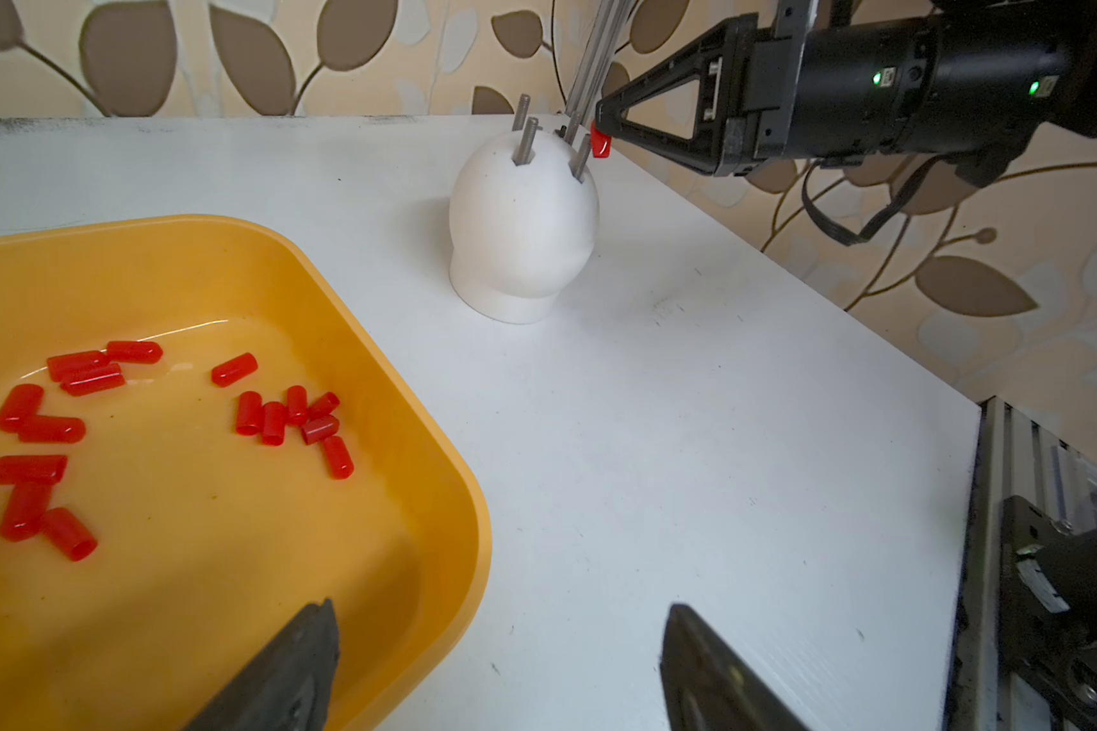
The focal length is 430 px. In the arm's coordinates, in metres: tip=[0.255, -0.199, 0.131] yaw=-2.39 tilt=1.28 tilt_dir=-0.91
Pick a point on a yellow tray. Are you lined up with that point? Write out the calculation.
Yellow tray: at (54, 663)
Spot straight below the gripper: (420, 728)
Error right in the picture ~ -0.138 m
Error up in the picture ~ 0.012 m
Picture right, in the arm's axes = (cos(yaw), sin(yaw)) = (cos(-2.39), sin(-2.39)) = (-0.731, -0.683)
Picture up, in the arm's axes = (-sin(yaw), cos(yaw)) = (0.683, -0.731)
Move = error right * picture right + error up * picture up = -0.138 * (-0.731, -0.683) + 0.012 * (0.683, -0.731) = (0.109, 0.085) m
New position = tip + move = (0.255, -0.199) + (0.109, 0.085) = (0.364, -0.114) m
Length of the move = sqrt(0.109**2 + 0.085**2) = 0.138 m
Lined up (within 0.02 m)? 0.138 >= 0.02, so no
